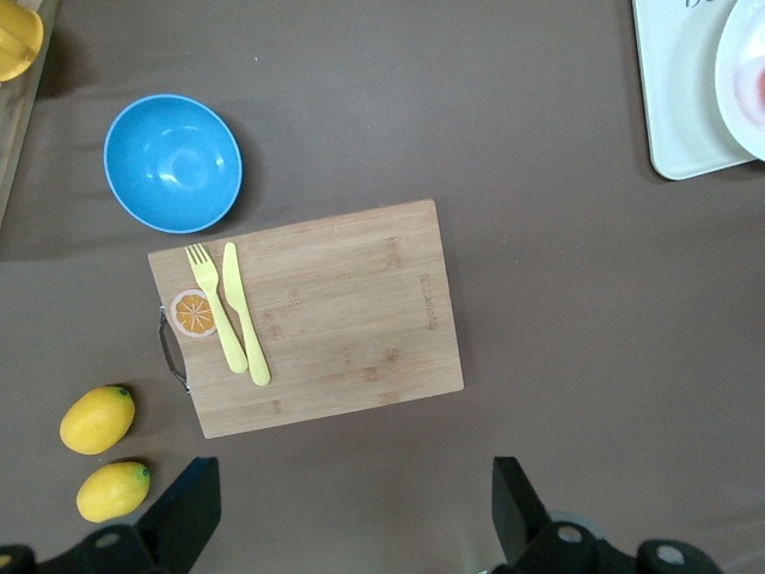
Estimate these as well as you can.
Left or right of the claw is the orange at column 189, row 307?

Left.

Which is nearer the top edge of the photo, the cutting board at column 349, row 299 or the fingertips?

The cutting board at column 349, row 299.

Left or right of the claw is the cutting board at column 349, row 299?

Left.

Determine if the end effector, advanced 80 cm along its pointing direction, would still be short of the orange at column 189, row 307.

No.

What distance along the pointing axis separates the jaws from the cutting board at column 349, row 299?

38 cm.

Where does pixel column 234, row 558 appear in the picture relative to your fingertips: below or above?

Below.

